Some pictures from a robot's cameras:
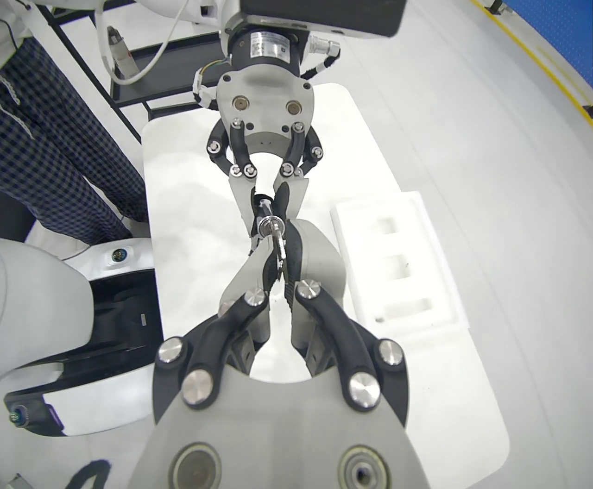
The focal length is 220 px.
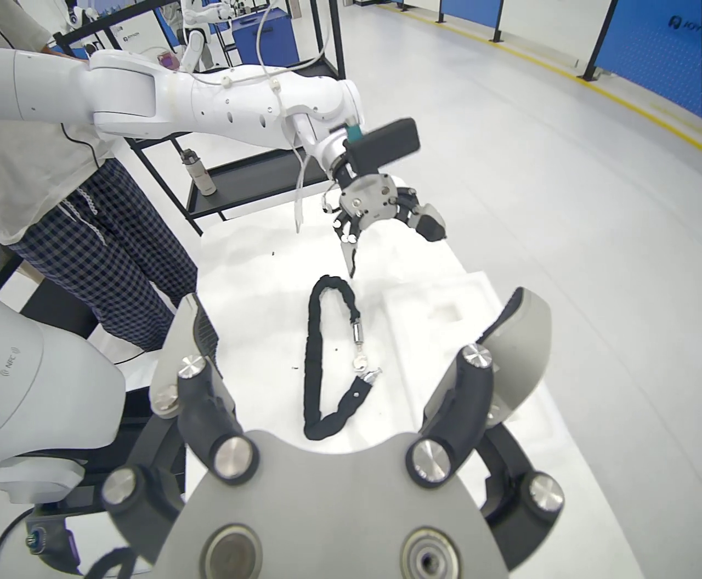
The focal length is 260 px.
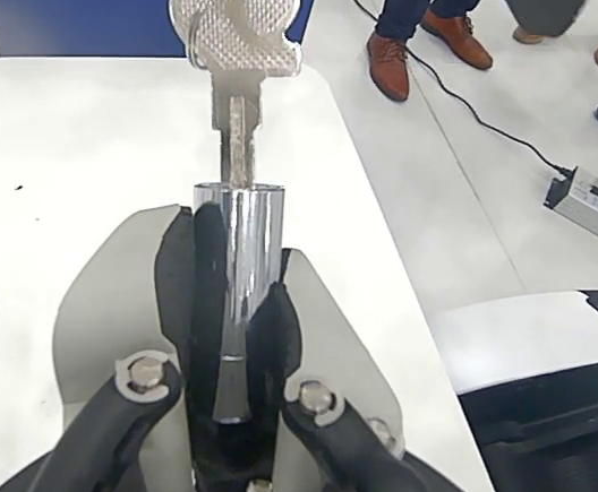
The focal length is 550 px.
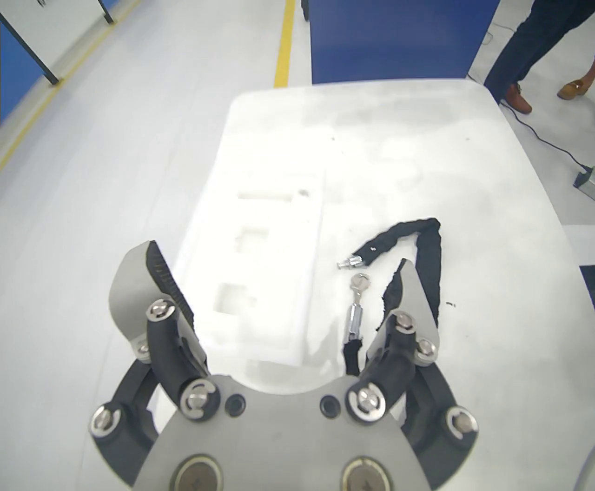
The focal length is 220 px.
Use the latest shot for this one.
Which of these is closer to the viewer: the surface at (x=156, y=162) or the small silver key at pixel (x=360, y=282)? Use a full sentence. Checking the surface at (x=156, y=162) against the small silver key at pixel (x=360, y=282), the one with less depth is the small silver key at pixel (x=360, y=282).
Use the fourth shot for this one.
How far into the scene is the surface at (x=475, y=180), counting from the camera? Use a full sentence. The surface at (x=475, y=180) has a depth from the camera of 36.8 cm.
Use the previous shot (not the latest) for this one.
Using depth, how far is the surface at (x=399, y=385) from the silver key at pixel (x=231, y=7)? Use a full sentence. The 3D distance between the surface at (x=399, y=385) and the silver key at pixel (x=231, y=7) comes to 40.8 cm.
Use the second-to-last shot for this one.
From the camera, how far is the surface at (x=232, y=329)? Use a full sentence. From the lens, the surface at (x=232, y=329) is about 10.4 cm away.
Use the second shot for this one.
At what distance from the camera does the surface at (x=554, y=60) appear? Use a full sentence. The surface at (x=554, y=60) appears at a camera distance of 236.8 cm.
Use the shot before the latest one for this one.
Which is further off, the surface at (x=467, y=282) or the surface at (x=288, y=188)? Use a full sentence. Checking the surface at (x=467, y=282) against the surface at (x=288, y=188), the farther from the camera turns out to be the surface at (x=467, y=282).
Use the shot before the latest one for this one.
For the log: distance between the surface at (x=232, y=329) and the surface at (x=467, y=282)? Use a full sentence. The distance from the surface at (x=232, y=329) to the surface at (x=467, y=282) is 135.7 cm.
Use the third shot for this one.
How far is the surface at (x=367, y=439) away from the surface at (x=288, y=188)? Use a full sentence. The 3D distance between the surface at (x=367, y=439) and the surface at (x=288, y=188) comes to 49.8 cm.
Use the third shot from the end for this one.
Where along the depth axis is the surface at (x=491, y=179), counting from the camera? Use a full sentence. The surface at (x=491, y=179) appears at a camera distance of 155.4 cm.
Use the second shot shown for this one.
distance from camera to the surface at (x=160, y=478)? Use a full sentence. The camera's distance to the surface at (x=160, y=478) comes out to 6.8 cm.
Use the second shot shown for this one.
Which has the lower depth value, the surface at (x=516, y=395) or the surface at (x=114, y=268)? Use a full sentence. Out of the surface at (x=516, y=395) and the surface at (x=114, y=268), closest to the camera is the surface at (x=516, y=395).
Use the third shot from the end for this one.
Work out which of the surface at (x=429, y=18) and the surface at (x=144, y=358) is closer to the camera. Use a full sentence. From the camera's viewpoint, the closer of the surface at (x=429, y=18) and the surface at (x=144, y=358) is the surface at (x=144, y=358).
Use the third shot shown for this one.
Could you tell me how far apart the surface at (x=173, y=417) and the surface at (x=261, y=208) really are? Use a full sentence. The segment joining the surface at (x=173, y=417) and the surface at (x=261, y=208) has a length of 4.4 cm.
